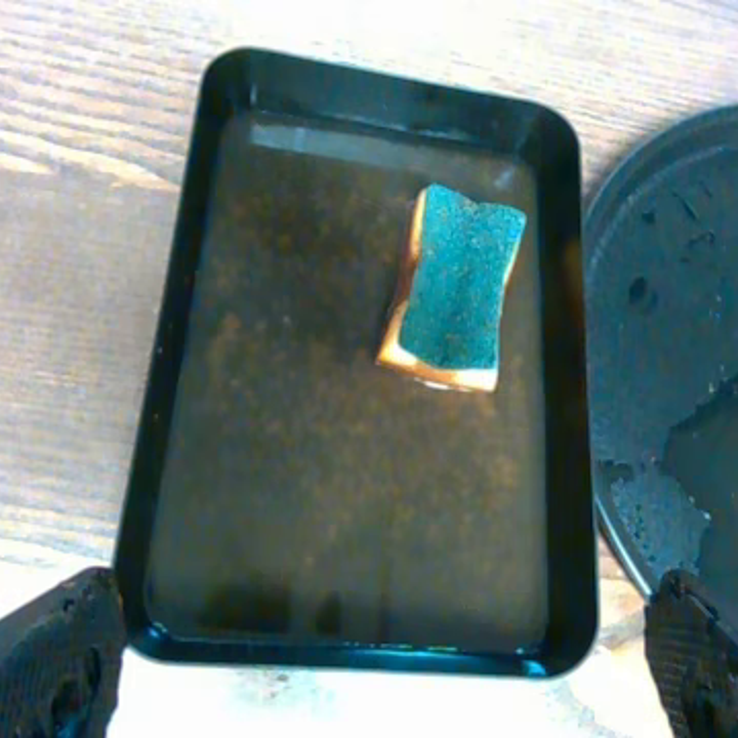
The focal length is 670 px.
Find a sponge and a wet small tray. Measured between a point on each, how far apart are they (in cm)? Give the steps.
Sponge: pixel (466, 234), depth ≈ 31.9 cm
Wet small tray: pixel (361, 534), depth ≈ 29.1 cm
Gap across the image ≈ 14.5 cm
Depth gap = 31.9 − 29.1 = 2.8 cm
Distance = √(gap across the image² + depth gap²) = √(14.5² + 2.8²) = 14.8 cm
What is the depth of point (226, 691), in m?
0.263
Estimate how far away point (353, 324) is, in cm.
32.0
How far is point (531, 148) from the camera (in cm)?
35.8
